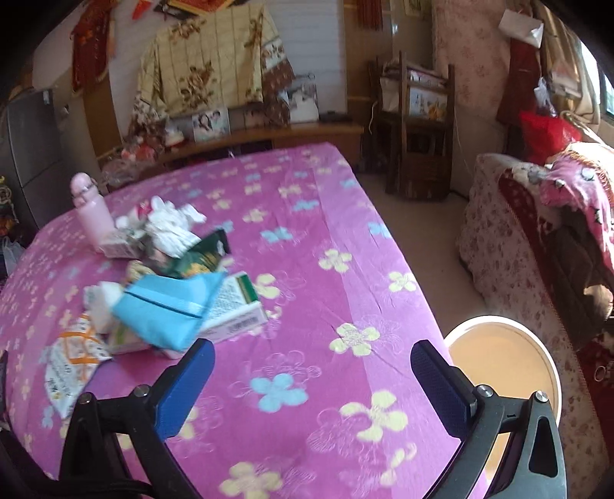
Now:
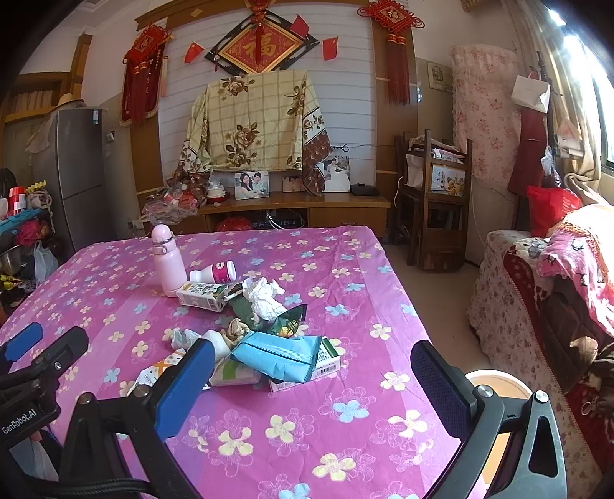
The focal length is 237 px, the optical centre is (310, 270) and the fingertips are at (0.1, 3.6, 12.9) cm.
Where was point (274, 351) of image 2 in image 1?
[157, 300]
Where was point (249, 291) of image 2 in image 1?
[149, 222]
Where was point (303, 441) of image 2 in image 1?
[206, 438]
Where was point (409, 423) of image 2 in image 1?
[376, 416]
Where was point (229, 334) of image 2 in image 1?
[127, 282]
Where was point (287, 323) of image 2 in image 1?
[200, 258]
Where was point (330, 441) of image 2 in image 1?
[245, 442]
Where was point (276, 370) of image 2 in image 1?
[148, 329]
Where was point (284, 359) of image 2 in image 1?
[167, 311]
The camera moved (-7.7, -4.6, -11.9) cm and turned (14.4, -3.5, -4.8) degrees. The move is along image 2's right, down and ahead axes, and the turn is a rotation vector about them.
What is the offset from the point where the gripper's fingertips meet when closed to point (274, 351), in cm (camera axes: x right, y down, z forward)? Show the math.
In image 1: (157, 300)
Lens distortion: too large to triangulate
Estimated depth ≈ 28.4 cm
Right of the camera ≈ -4.6 cm
Down from the camera ≈ 10.2 cm
Offset = (right, down, depth) - fingertips = (-4.6, 10.2, 28.4) - (0.1, 3.6, 12.9) = (-4.7, 6.6, 15.5) cm
Between the fingers? no
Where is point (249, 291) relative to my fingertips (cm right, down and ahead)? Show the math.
In image 1: (149, 222)
Lens distortion: too large to triangulate
Estimated depth ≈ 37.5 cm
Right of the camera ≈ -10.0 cm
Down from the camera ≈ 3.4 cm
Offset = (right, down, depth) - fingertips = (-10.0, 3.4, 37.5) - (0.1, 3.6, 12.9) = (-10.1, -0.2, 24.6) cm
Between the fingers? no
